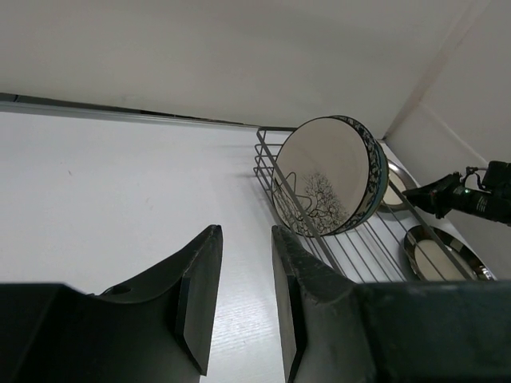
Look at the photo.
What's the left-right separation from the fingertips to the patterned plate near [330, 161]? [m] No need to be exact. 0.13 metres to the right.
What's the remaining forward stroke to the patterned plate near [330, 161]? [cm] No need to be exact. 29 centimetres.
